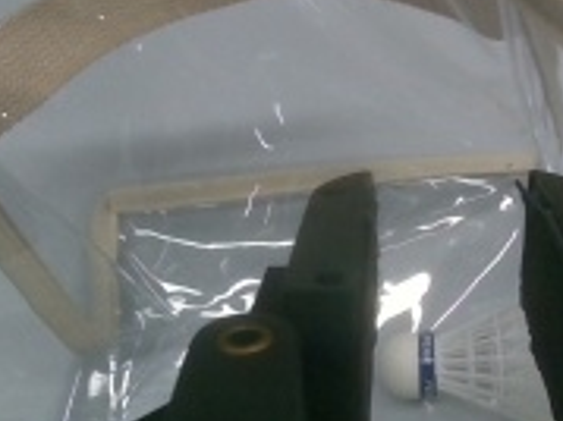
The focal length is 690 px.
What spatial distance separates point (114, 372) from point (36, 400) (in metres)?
0.030

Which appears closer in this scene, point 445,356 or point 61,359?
point 445,356

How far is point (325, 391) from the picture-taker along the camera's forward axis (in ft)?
0.258

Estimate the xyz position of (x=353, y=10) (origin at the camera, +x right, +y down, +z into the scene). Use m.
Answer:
(0.036, -0.100, 0.336)

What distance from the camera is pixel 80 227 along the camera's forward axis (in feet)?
0.954

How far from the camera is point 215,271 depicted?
0.293 meters

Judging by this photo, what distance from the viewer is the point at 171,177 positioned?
0.306 m

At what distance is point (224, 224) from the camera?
298mm

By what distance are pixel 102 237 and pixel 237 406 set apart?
23.6 cm

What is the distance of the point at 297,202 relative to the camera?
302mm

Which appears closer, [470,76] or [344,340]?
[344,340]

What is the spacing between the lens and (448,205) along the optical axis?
30.6 cm

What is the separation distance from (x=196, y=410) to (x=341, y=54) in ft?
0.933

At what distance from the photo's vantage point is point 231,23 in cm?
33.1

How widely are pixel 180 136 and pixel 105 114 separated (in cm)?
3.4

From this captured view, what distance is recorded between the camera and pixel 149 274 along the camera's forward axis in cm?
28.9

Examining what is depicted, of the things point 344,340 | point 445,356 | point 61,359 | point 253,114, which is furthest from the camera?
point 253,114

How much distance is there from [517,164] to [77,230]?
0.194m

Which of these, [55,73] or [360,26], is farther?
[360,26]

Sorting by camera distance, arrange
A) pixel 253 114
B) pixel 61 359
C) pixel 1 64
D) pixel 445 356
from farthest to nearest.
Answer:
pixel 253 114
pixel 61 359
pixel 445 356
pixel 1 64

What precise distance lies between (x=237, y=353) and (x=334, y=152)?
0.248 m

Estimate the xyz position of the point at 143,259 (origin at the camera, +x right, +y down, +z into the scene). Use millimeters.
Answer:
(-55, 20, 291)

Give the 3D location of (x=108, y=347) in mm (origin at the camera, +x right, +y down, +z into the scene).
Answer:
(-64, 52, 273)
